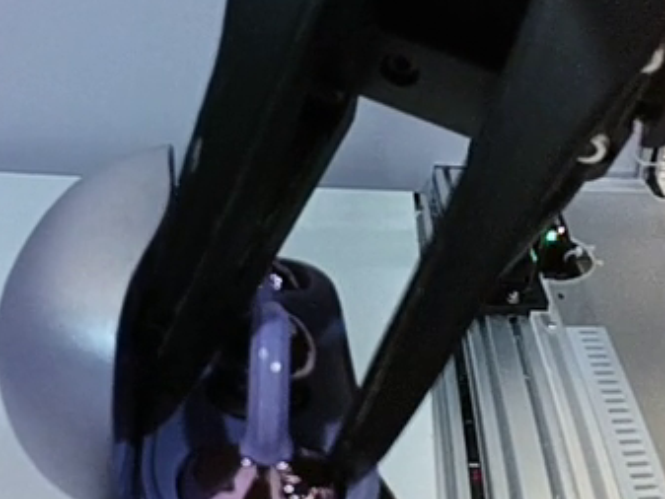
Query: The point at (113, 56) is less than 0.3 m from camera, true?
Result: no
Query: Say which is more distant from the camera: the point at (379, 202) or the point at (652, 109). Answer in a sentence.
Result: Out of the point at (379, 202) and the point at (652, 109), the one further from the camera is the point at (379, 202).
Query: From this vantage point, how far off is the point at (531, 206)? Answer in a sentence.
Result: The distance from the camera to the point at (531, 206) is 0.067 m.
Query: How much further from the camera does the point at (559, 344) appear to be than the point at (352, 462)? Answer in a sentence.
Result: The difference in camera distance, the point at (559, 344) minus the point at (352, 462), is 0.486 m.
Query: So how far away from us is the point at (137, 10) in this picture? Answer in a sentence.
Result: In camera coordinates, the point at (137, 10) has a depth of 0.766 m.
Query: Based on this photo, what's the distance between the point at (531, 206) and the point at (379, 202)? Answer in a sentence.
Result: distance from the point at (531, 206) to the point at (379, 202) is roughly 0.721 m
